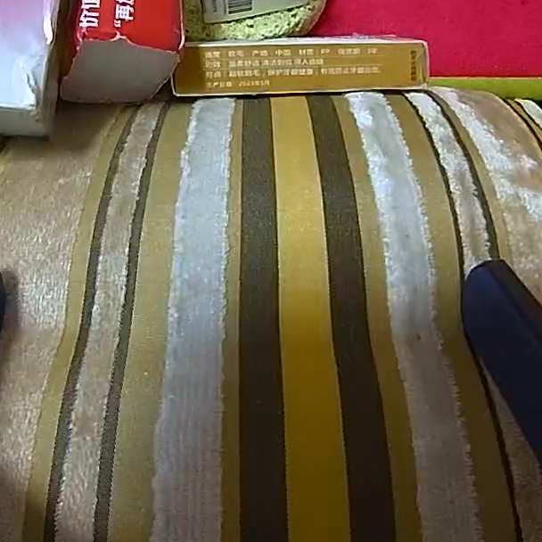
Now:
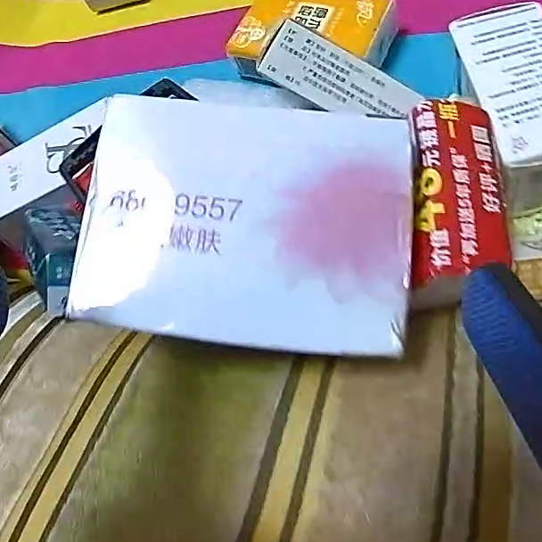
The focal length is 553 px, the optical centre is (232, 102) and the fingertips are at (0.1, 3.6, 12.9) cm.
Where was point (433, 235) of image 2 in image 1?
out of view
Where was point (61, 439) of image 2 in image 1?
out of view
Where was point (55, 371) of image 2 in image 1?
out of view
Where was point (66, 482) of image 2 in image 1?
out of view
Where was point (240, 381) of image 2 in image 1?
out of view
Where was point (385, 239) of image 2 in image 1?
out of view
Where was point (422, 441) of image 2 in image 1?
[70, 228]
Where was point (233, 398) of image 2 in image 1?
out of view
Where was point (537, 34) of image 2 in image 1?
out of view
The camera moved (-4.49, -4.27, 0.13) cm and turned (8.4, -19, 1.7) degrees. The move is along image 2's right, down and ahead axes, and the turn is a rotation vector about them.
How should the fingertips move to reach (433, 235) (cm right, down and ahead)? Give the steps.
Same point in image 1: out of view, so can't triangulate
Depth ≈ 14.1 cm
Right of the camera ≈ 5.5 cm
Down from the camera ≈ 3.6 cm
Offset = (right, down, depth) - fingertips = (5.5, 3.6, 14.1) - (0.1, 3.6, 12.9) = (5.4, 0.0, 1.2) cm
Between the fingers? no
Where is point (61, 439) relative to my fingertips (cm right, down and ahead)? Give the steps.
Same point in image 1: out of view, so can't triangulate
Depth ≈ 14.1 cm
Right of the camera ≈ -5.2 cm
Down from the camera ≈ 10.4 cm
Offset = (right, down, depth) - fingertips = (-5.2, 10.4, 14.1) - (0.1, 3.6, 12.9) = (-5.3, 6.8, 1.2) cm
Between the fingers? no
